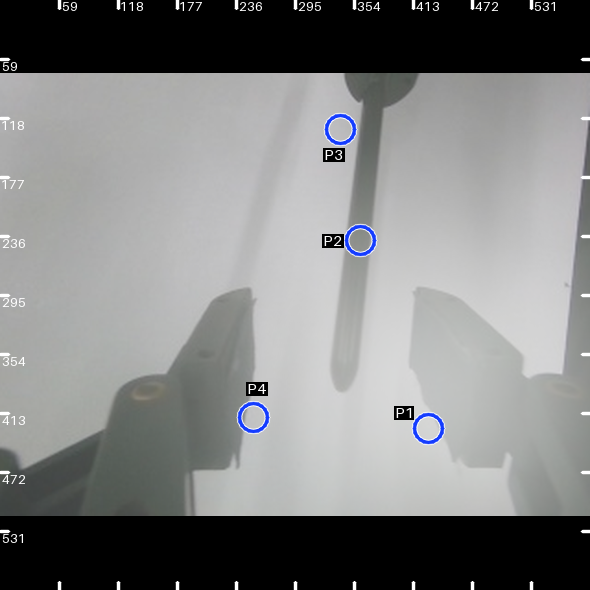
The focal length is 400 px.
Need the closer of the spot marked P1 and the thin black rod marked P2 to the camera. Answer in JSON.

{"answer": "thin black rod marked P2"}

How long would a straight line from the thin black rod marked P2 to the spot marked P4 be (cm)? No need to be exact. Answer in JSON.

{"answer_cm": 9}

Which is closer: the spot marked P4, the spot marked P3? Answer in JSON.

{"answer": "spot marked P4"}

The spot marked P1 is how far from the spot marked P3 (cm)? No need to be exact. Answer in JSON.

{"answer_cm": 14}

